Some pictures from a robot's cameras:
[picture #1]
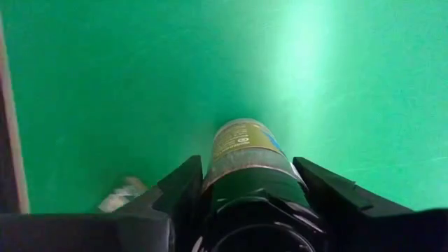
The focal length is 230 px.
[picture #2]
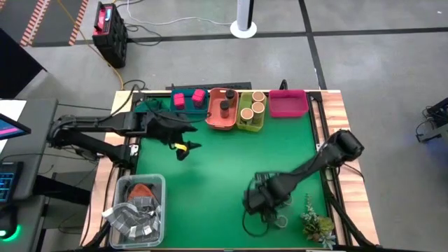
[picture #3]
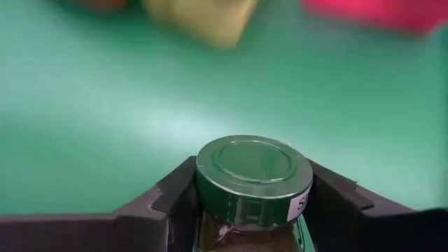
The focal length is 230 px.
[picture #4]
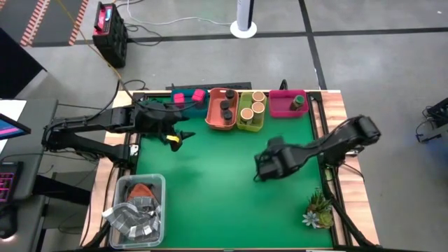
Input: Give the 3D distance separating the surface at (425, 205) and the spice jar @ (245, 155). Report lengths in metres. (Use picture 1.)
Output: About 0.212 meters.
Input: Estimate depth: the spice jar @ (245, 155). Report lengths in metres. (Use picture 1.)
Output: Roughly 0.088 meters from the viewpoint.
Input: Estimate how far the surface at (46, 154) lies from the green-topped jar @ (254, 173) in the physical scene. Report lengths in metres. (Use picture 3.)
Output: About 0.222 meters.
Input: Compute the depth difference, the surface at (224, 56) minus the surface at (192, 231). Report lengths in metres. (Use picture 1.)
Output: About 0.087 meters.
